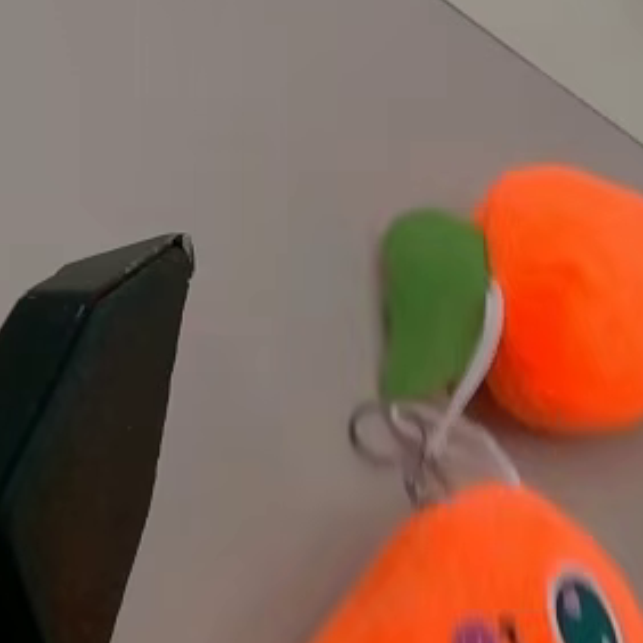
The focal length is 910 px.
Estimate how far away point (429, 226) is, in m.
0.224
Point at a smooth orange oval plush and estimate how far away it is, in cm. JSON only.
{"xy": [609, 292], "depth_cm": 21.4}
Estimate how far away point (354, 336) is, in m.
0.204
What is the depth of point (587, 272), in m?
0.212
